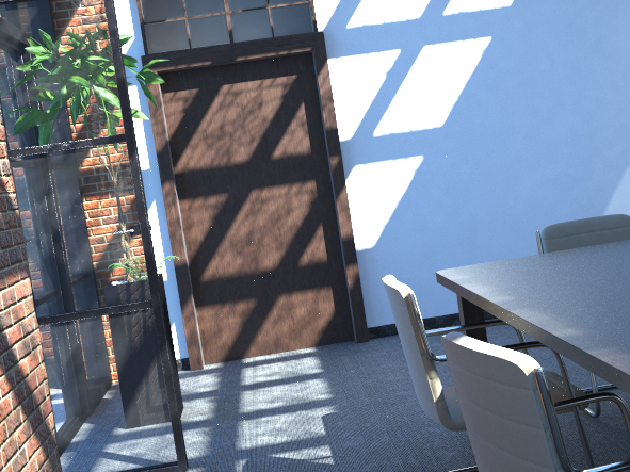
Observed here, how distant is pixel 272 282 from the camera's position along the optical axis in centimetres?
747

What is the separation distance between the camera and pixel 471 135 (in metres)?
7.44

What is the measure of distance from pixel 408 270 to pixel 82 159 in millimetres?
3430

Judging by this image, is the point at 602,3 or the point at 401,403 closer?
the point at 401,403

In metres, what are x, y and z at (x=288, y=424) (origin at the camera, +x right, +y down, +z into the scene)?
(-0.15, 1.06, 5.35)

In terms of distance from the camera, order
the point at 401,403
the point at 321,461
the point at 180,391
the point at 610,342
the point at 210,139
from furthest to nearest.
the point at 210,139, the point at 180,391, the point at 401,403, the point at 321,461, the point at 610,342

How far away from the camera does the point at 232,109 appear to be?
736cm

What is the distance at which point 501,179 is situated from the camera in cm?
748

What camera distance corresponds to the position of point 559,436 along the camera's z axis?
2094 mm

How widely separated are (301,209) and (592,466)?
4.18 meters

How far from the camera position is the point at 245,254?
7440 millimetres

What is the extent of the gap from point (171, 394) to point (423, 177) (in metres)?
3.36

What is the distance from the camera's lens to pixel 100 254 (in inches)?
186

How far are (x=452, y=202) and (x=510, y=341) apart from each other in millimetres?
1347

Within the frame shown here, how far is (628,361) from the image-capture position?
2365 millimetres

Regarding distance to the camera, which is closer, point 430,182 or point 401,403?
point 401,403

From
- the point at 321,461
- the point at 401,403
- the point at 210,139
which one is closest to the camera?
the point at 321,461

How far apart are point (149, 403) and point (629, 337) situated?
2.81 m

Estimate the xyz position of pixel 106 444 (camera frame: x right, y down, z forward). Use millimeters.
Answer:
(-1041, 1042, 4782)

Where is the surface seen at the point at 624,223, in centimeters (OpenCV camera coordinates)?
(166, -7, 502)

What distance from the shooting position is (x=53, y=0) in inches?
182

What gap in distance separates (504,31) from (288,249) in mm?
2435

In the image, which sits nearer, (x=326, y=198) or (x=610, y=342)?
(x=610, y=342)
